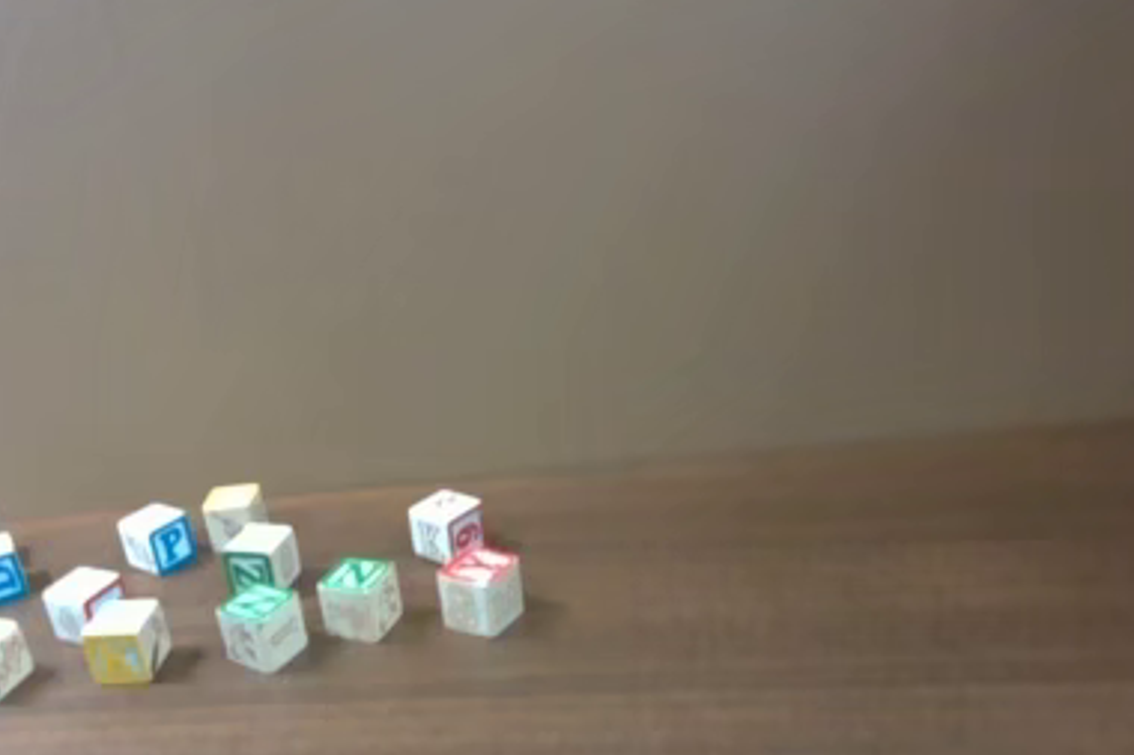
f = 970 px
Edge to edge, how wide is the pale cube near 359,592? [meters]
roughly 0.04 m
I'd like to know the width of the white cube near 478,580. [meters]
roughly 0.04 m
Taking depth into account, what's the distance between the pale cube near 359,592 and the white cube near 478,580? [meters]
roughly 0.06 m
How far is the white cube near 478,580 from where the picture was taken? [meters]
roughly 0.46 m
